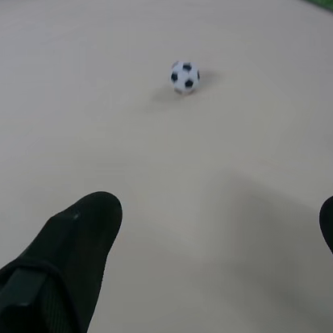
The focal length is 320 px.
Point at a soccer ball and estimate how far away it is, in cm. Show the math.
Position in the image: (184, 77)
Edges: (170, 77), (199, 77)
Apparent size = 199 - 170 = 29 px
Physical size ~ 2.4 cm
Depth = focal length * physical size / apparent size = 320 * 2.4 / 29 = 26.5 cm
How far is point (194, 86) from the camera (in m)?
0.25
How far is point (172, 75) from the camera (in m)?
0.26
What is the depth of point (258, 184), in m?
0.17
